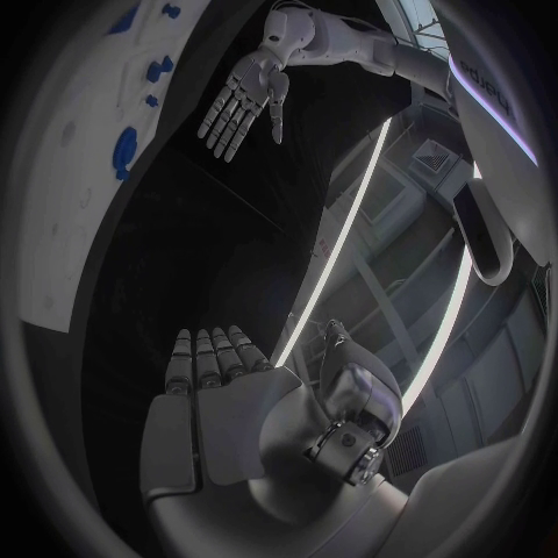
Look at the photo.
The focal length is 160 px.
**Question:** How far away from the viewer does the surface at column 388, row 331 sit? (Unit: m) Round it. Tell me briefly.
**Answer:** Close to 1.7 metres.

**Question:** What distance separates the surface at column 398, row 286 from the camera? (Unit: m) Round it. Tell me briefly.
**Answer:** About 1.7 metres.

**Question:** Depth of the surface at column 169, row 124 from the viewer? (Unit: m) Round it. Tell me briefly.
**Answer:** Close to 0.3 metres.

